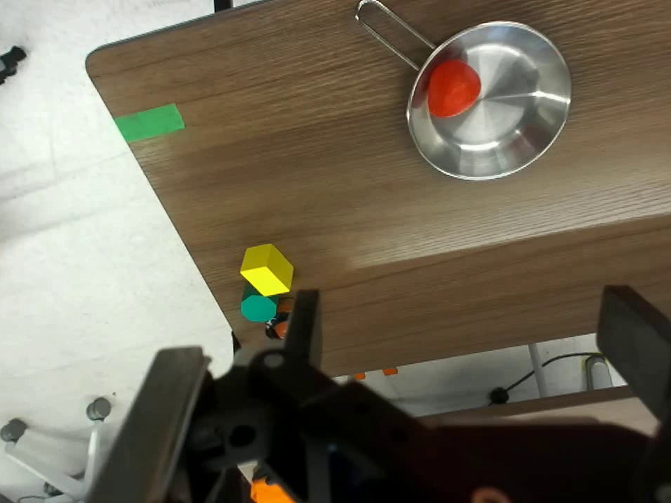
Could you tell me the width of the yellow block at (266,270)? Answer in inches. No need to be exact. Tell me briefly.
Best guess: 2 inches.
